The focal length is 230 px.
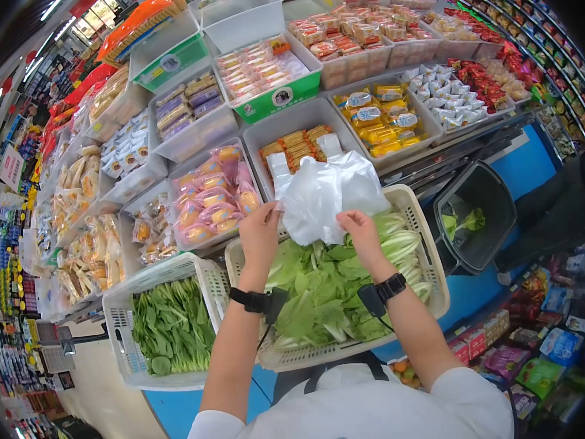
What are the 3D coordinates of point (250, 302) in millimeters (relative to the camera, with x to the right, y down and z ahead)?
(-71, 140, 359)

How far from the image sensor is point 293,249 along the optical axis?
73.0 cm

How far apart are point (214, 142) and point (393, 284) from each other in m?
0.670

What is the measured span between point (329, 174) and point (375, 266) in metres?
0.285

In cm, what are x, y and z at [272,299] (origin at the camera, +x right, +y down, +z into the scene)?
(-3.6, 14.5, 39.0)

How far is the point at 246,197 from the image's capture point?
0.629 m

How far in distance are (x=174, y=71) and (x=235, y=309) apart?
0.799 metres

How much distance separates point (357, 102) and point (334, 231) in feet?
1.470

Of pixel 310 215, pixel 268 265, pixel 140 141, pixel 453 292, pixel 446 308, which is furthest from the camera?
pixel 453 292

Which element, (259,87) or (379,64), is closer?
(259,87)

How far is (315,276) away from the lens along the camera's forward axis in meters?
0.646

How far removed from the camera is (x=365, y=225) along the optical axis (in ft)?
1.454

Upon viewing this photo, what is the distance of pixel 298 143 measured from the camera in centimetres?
76.9

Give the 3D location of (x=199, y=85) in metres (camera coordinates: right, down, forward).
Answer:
(-0.333, -0.496, 0.666)

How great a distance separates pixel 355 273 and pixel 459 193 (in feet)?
3.200

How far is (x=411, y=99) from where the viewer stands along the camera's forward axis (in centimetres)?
63.0

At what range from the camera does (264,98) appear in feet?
2.476

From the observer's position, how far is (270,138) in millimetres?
778

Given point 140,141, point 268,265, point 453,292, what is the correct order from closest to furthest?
point 268,265 → point 140,141 → point 453,292

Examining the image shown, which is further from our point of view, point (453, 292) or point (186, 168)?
point (453, 292)

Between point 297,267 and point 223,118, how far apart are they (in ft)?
1.783

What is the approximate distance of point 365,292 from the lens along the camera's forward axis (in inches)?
15.68

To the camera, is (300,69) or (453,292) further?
(453,292)
